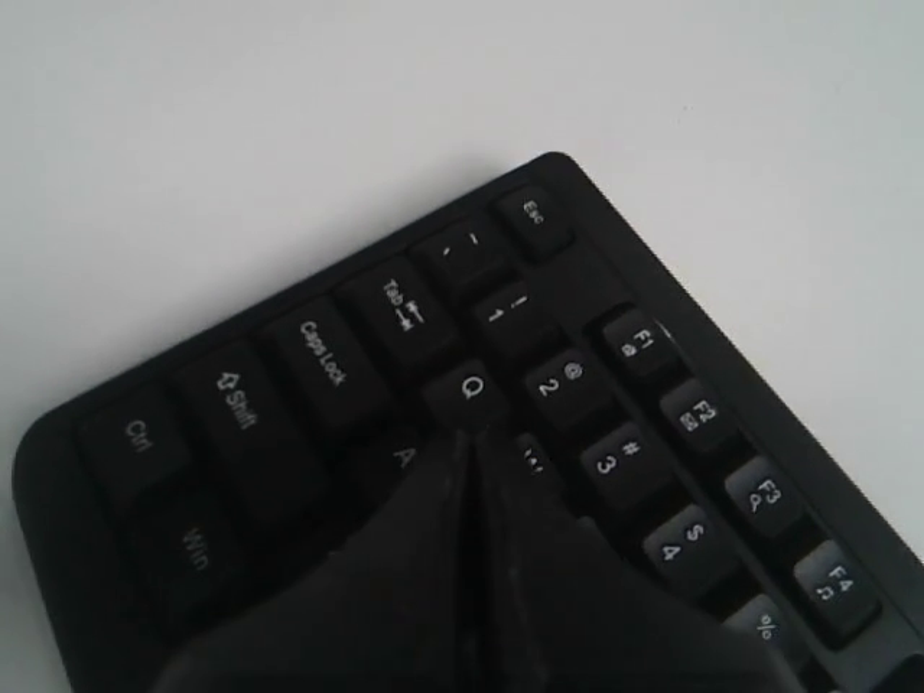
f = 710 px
<question>Check whether the camera can see a key.</question>
<answer>yes</answer>
